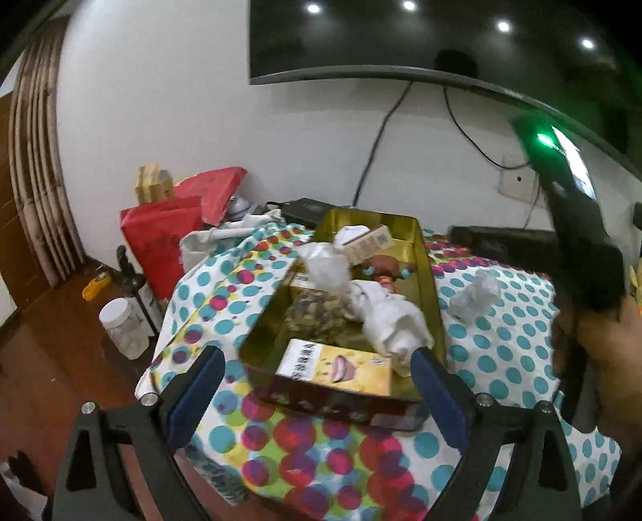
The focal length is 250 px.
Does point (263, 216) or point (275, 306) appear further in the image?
point (263, 216)

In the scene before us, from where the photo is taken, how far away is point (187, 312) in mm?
335

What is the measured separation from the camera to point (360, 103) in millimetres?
399

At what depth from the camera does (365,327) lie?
21.7 cm

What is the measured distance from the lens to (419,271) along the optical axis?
32.3cm

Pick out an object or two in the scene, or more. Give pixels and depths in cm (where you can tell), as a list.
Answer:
- paper wad (476, 293): 23.3 cm
- gold tin (425, 281)
- dotted cloth (502, 341): 22.9 cm

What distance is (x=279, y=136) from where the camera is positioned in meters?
0.496

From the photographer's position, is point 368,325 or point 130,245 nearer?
point 368,325

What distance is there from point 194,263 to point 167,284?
0.080 metres

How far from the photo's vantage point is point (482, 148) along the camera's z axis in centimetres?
35.5

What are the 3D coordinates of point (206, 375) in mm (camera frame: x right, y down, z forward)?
(-45, 40, 88)

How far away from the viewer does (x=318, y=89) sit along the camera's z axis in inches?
16.04

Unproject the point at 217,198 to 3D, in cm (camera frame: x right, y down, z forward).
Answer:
(-22.6, -17.6, 50.5)

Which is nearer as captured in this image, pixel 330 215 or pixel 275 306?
pixel 275 306

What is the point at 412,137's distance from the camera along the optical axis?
403 millimetres

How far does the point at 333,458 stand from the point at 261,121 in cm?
62.0

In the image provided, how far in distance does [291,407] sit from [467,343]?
0.202 m

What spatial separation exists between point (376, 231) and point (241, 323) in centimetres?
19.9
